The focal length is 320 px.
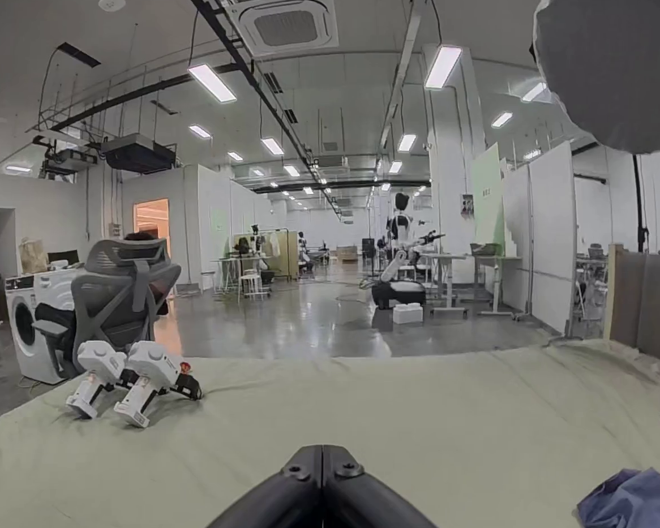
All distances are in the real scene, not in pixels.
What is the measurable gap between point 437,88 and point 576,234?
3.426 meters

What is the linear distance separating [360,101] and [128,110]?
5.151m

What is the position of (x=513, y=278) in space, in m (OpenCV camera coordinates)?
(2.315, 0.123, 3.637)

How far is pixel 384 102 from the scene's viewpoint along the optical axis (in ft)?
22.065

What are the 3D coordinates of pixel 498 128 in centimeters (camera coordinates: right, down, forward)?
(378.3, -319.3, 632.4)

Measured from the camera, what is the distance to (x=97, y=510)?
0.940ft

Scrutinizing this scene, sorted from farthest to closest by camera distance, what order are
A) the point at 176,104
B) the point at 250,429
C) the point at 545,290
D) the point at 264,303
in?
1. the point at 176,104
2. the point at 264,303
3. the point at 545,290
4. the point at 250,429

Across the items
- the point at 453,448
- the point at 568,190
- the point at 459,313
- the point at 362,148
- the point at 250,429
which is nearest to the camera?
the point at 453,448

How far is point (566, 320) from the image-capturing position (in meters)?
2.304

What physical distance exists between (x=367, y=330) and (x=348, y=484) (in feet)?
10.678

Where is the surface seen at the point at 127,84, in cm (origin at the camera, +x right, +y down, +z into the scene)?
(-382.2, -364.6, 485.4)

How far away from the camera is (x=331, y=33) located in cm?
298.1

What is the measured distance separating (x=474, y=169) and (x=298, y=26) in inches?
118.84

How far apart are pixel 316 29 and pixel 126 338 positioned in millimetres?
3386

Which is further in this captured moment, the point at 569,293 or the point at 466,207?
the point at 466,207

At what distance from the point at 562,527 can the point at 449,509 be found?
16.9 cm

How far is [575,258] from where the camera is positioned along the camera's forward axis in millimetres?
2212

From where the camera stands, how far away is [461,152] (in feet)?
18.687

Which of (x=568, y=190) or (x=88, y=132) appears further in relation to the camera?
(x=88, y=132)

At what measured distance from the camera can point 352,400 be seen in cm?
70.1

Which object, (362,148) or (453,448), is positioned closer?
(453,448)

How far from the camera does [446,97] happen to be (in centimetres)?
570.6

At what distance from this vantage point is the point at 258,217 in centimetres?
728.2
